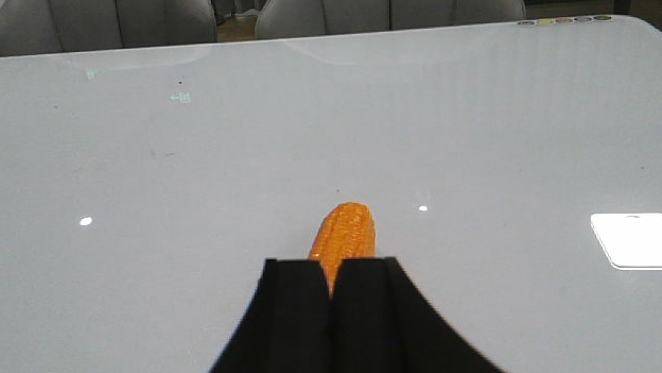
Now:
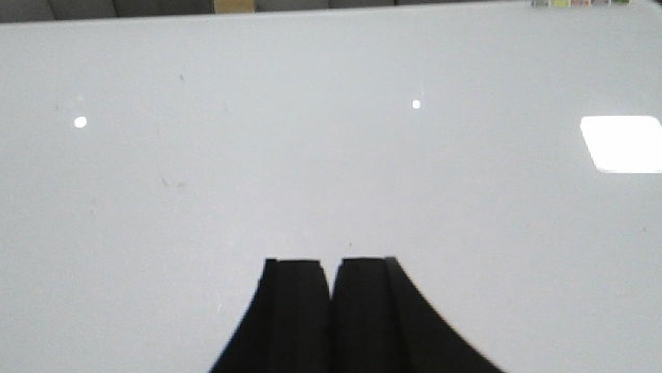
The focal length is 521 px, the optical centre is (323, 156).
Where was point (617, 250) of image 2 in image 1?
[617, 182]
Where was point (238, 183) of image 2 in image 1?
[226, 147]
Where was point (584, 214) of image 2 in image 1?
[580, 157]
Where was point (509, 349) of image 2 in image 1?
[506, 259]
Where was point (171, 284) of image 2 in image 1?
[148, 220]
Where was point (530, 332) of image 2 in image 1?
[529, 246]
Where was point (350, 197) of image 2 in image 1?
[339, 153]
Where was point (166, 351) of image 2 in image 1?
[134, 271]
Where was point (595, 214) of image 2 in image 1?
[592, 157]
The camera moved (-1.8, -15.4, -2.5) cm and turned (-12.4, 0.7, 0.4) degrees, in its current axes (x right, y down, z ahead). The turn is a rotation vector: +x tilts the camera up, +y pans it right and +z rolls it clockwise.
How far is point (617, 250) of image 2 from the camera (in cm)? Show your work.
In image 1: (617, 182)
Lens distortion: small
With the camera's turn undone = (617, 182) rotated by (12.4, -0.7, -0.4) degrees = (612, 67)
Disparity in y = 67 − 250 = -183 px
Pixels from centre = 67 − 156 = -89 px
Depth = (focal length × move down − pixels from centre × move ahead) ÷ disparity = (521 × (-15.4) − (-89) × (-2.5)) ÷ (-183) = (-8023.4 − 222.5) ÷ (-183) = -8245.9 ÷ (-183) = 45.1 cm
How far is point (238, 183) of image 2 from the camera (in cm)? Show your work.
In image 1: (226, 147)
Lens distortion: small
With the camera's turn undone = (226, 147) rotated by (12.4, -0.7, -0.4) degrees = (216, 33)
Disparity in y = 33 − 183 = -150 px
Pixels from centre = 33 − 156 = -123 px
Depth = (focal length × move down − pixels from centre × move ahead) ÷ disparity = (521 × (-15.4) − (-123) × (-2.5)) ÷ (-150) = (-8023.4 − 307.5) ÷ (-150) = -8330.9 ÷ (-150) = 55.5 cm
